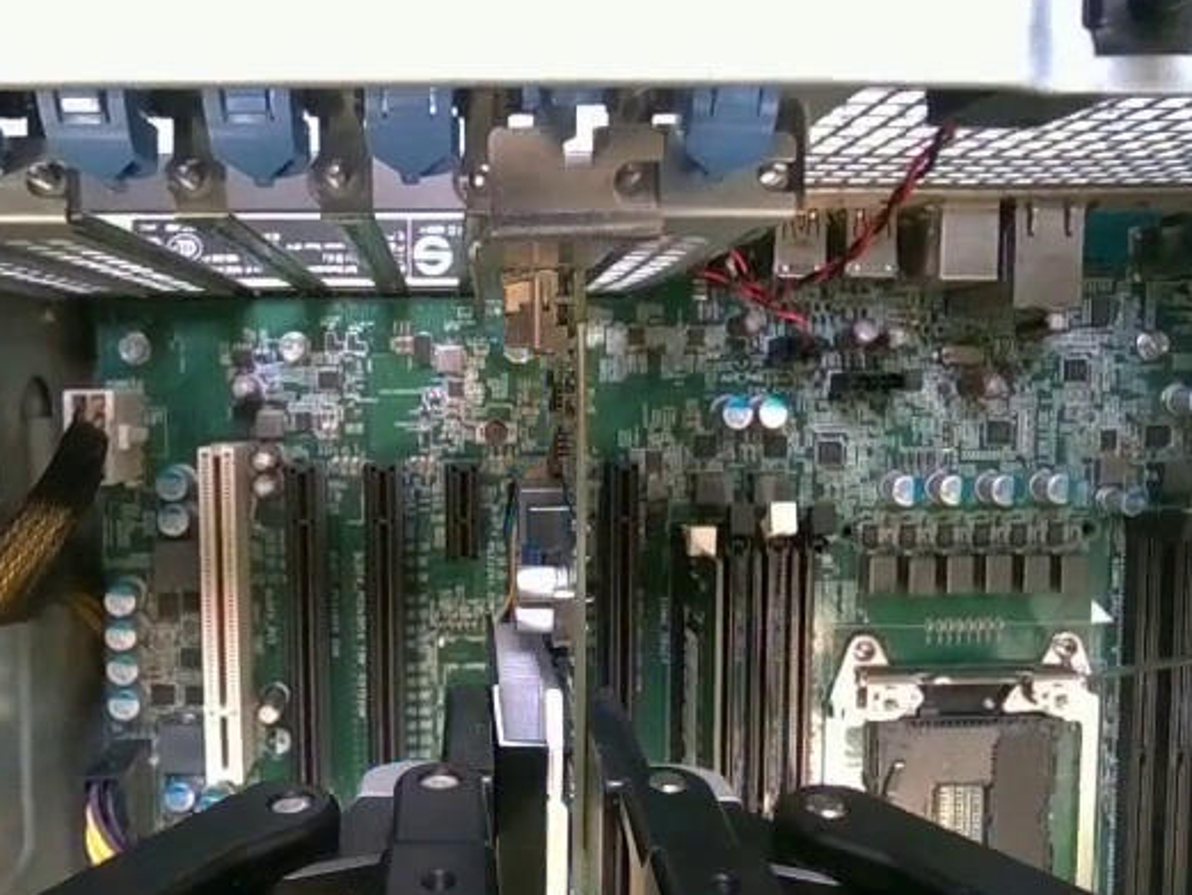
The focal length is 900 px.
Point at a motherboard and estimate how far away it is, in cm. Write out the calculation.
Position in the image: (865, 518)
Endpoints: (104, 551), (1151, 551)
Apparent size = 1151 − 104 = 1047 px
Physical size ≈ 27.7 cm
Distance = focal length × physical size ÷ apparent size = 900 × 27.7 ÷ 1047 = 23.8 cm
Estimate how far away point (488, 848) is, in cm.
9.1
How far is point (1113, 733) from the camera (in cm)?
24.5
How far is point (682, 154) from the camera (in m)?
0.123
